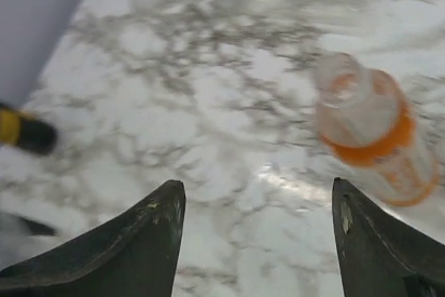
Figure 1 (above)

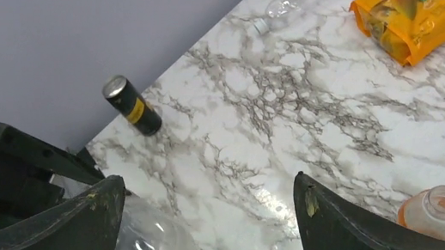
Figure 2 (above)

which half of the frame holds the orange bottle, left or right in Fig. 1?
Right.
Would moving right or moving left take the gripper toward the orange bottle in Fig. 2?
Right.
